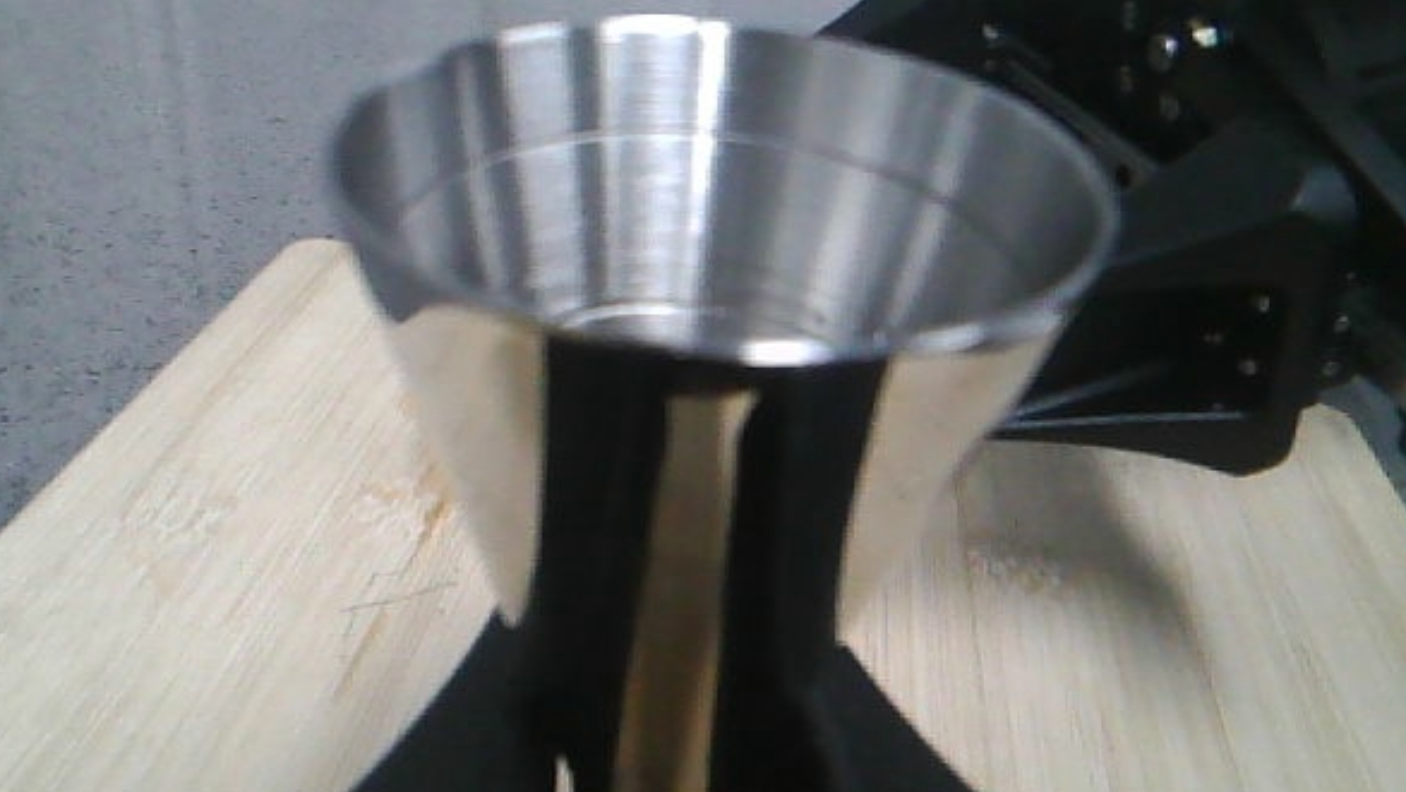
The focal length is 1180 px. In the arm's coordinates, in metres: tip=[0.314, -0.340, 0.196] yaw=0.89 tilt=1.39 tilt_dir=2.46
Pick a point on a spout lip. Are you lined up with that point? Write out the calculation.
Spout lip: pixel (401, 94)
Going straight down, the gripper lands at: (657, 672)
Offset right in the image ≈ -0.020 m
Offset up in the image ≈ -0.005 m, after correcting for the viewing angle (in raw pixels, the point is above the landing spot)
Image right, in the arm's axes = (cos(yaw), sin(yaw)) = (cos(0.89), sin(0.89)) = (0.629, 0.777)
Image up, in the arm's axes = (-sin(yaw), cos(yaw)) = (-0.777, 0.629)
Move = offset right × image right + offset up × image up = -0.020 × (0.629, 0.777) + (-0.005) × (-0.777, 0.629) = (-0.009, -0.019) m
New position = tip + move = (0.314, -0.340) + (-0.009, -0.019) = (0.305, -0.359) m
Distance to move = √((-0.009)² + (-0.019)²) = 0.021 m
Lined up (within 0.02 m)? 0.021 ≥ 0.02, so no
